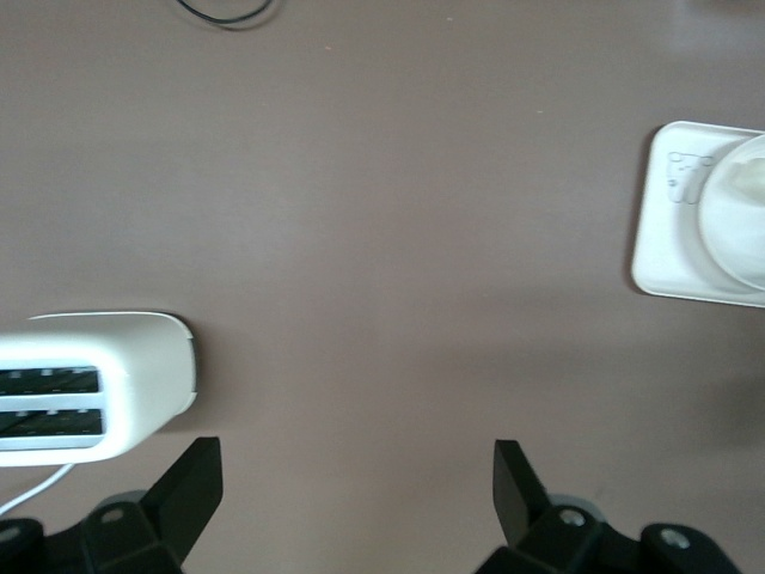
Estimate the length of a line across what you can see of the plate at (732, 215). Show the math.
Real span ≈ 16.1 cm
Opposite edges: (731, 151), (731, 276)
Apparent span = 276 − 151 = 125 px
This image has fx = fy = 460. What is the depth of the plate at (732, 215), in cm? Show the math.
Distance = focal length × real span / apparent span = 460 × 16.1 / 125 = 59.2 cm
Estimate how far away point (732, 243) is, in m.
0.602
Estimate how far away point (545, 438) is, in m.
0.617
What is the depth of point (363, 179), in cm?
58.5
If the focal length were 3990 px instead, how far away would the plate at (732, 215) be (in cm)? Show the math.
Distance = focal length × real span / apparent span = 3990 × 16.1 / 125 = 513.9 cm
